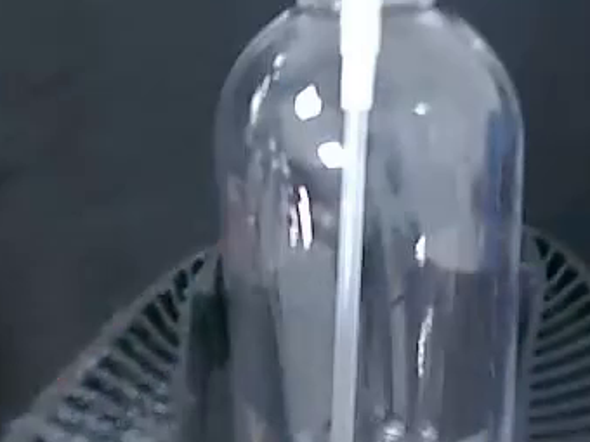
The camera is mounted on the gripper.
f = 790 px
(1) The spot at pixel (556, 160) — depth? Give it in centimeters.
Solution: Around 22.2 cm.
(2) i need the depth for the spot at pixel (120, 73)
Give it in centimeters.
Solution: Estimated at 24.8 cm.
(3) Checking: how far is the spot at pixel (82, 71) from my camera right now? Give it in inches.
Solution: The camera is 9.8 in from the spot at pixel (82, 71).
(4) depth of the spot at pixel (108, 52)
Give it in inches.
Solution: The camera is 9.9 in from the spot at pixel (108, 52).
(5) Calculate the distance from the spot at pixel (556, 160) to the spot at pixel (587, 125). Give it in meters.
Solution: Looks like 0.015 m.
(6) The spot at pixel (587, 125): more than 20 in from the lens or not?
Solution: no
